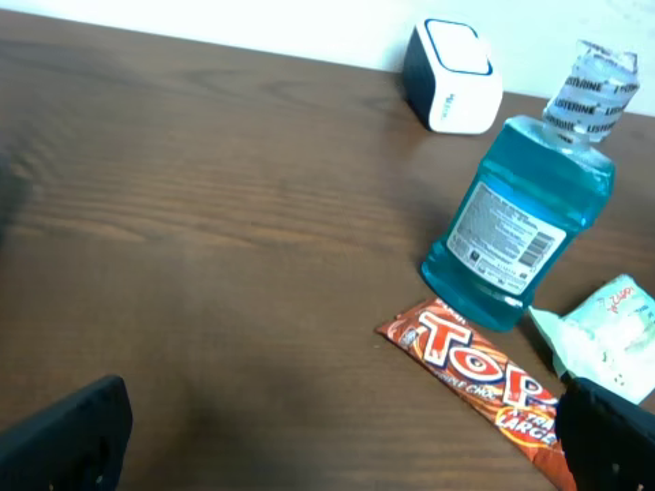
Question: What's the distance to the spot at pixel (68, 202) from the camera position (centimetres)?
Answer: 31.2

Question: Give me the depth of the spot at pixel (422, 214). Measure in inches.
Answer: 15.1

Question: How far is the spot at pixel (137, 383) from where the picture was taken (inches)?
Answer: 9.1

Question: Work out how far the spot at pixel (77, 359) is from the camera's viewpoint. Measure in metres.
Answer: 0.233

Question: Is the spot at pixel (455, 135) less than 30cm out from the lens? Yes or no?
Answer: No.

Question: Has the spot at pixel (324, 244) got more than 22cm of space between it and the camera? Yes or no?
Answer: Yes.

